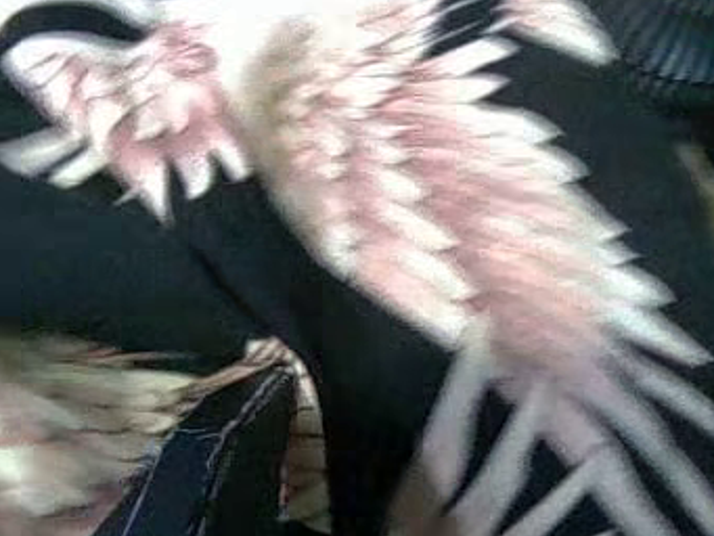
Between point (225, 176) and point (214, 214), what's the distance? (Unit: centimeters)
0.7 centimeters
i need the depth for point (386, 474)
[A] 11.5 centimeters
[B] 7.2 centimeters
[A] 11.5 centimeters
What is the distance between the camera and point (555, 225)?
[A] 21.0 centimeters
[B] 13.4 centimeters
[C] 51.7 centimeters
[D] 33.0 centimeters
[B] 13.4 centimeters
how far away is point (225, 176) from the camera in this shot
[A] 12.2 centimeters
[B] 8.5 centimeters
[A] 12.2 centimeters
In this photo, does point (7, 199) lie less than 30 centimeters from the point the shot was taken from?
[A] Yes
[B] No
[A] Yes
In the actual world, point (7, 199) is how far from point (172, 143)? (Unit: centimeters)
2.3 centimeters
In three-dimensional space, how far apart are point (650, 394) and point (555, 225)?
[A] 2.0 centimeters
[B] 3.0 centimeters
[B] 3.0 centimeters
